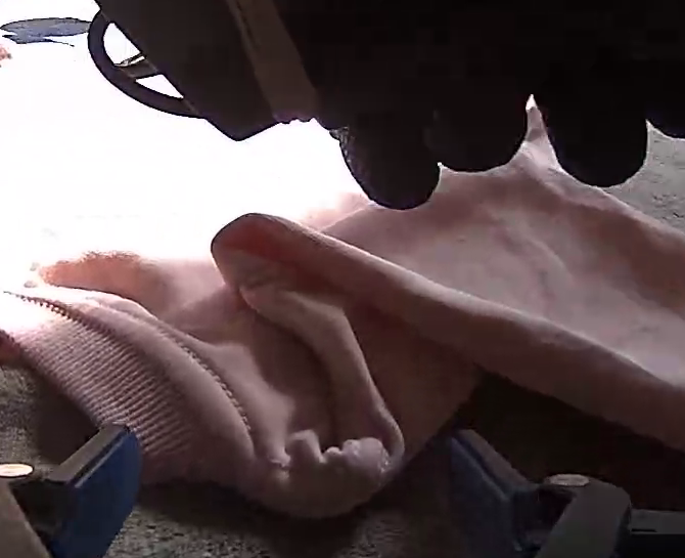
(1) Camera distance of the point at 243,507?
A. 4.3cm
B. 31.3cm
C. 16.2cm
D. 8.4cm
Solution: C
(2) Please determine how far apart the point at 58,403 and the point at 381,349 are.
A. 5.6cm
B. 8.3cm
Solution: B
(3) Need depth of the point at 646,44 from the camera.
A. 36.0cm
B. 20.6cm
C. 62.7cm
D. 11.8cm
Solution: D
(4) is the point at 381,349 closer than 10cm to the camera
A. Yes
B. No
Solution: B
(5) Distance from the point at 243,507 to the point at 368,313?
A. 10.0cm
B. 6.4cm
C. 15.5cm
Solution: B
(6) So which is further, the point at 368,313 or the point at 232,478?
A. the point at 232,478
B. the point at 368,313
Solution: B
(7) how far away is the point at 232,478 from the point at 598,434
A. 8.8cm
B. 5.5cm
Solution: A
